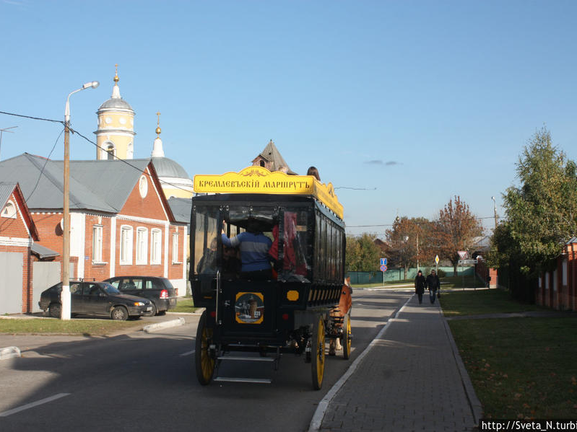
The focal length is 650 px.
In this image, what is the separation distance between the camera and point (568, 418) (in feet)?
24.1

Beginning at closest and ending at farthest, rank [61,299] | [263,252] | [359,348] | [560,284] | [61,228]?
[263,252] < [359,348] < [61,299] < [560,284] < [61,228]

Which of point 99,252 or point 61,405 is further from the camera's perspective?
point 99,252

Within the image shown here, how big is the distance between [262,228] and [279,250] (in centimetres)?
56

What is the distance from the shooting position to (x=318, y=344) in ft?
31.5

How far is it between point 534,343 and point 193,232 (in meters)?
9.47

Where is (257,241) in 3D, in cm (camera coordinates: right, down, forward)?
(-45, 38, 943)

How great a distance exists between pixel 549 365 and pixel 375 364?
3094 mm

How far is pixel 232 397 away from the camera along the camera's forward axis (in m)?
8.97

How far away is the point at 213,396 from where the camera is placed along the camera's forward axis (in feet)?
29.6

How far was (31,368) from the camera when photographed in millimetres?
11473

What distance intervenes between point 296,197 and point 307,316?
5.74 feet

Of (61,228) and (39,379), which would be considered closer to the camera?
(39,379)

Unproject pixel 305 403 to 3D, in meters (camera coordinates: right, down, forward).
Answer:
(0.22, 2.51, 8.72)

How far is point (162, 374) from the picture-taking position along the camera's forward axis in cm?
1087

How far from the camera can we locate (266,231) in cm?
960

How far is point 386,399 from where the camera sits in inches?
343

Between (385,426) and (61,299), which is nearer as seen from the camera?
(385,426)

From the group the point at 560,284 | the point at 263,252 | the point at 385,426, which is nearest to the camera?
the point at 385,426

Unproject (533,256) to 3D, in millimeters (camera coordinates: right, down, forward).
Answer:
(10562, 1745, 28208)

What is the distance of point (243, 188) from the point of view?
31.5ft

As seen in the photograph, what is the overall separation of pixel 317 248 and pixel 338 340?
5580 millimetres

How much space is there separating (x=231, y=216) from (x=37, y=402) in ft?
11.7
